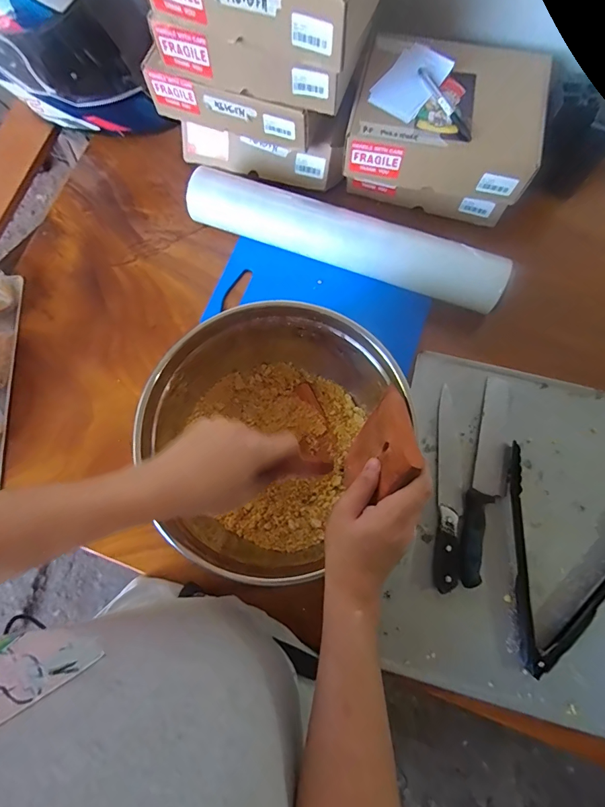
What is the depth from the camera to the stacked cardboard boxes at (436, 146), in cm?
61.4
